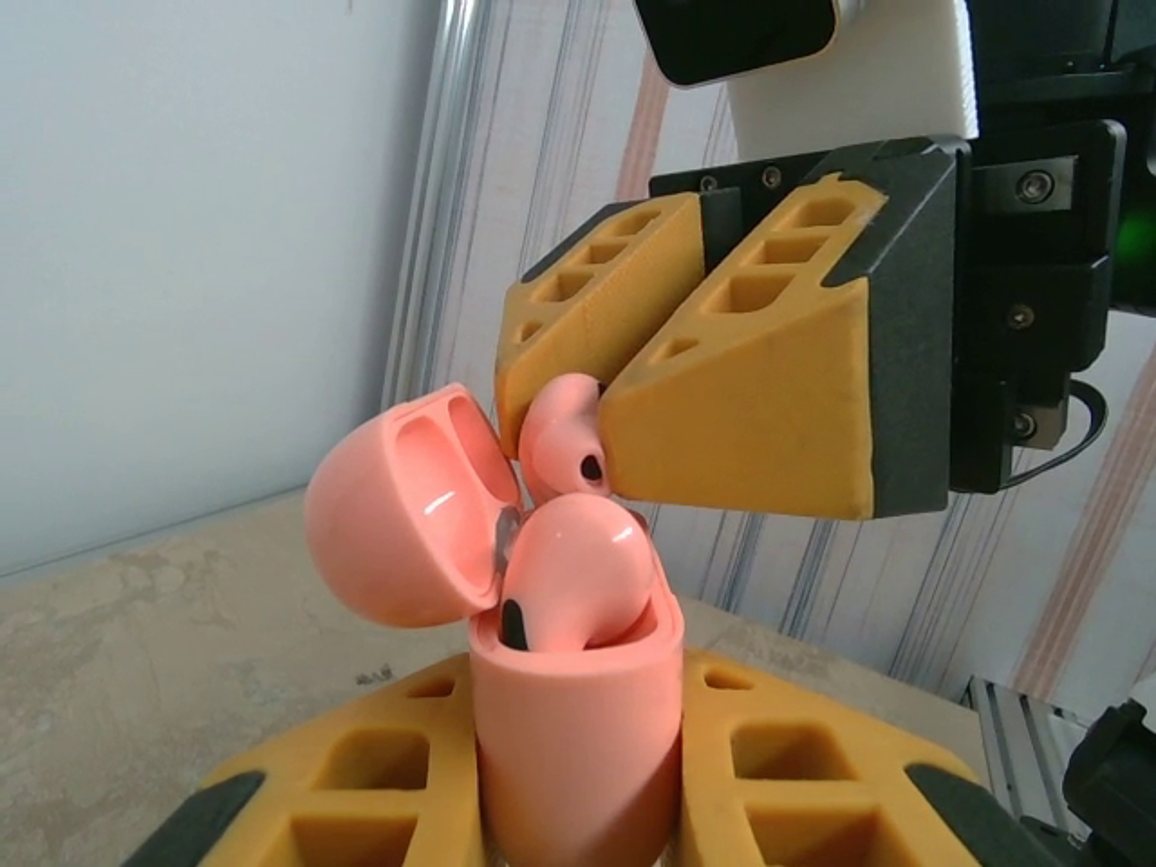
> the salmon-pink charging case seen at (407, 501), width
22 millimeters wide.
> camera to the tiny salmon-pink stemmed earbud seen at (584, 560) distance pls
Close to 67 millimeters.
